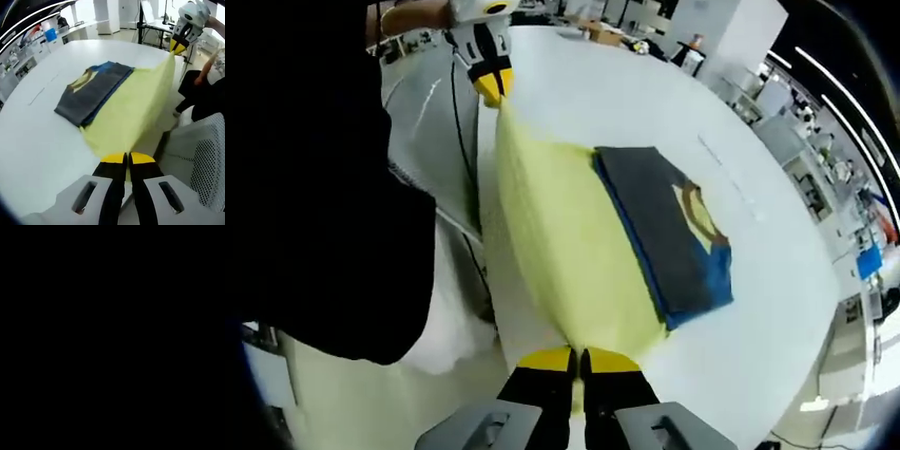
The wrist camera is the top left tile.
the yellow template sheet at (134,100) compared to the folded dark grey garment at (92,92), nearer: The yellow template sheet
distance from camera to pixel (111,92): 32.9 centimetres
distance from camera to pixel (199,62): 157.6 centimetres
pixel (157,51) camera range: 47.6 centimetres
farthest of pixel (41,95) and pixel (173,151): Pixel (41,95)
far object pixel (69,175) vs pixel (182,134): Pixel (69,175)
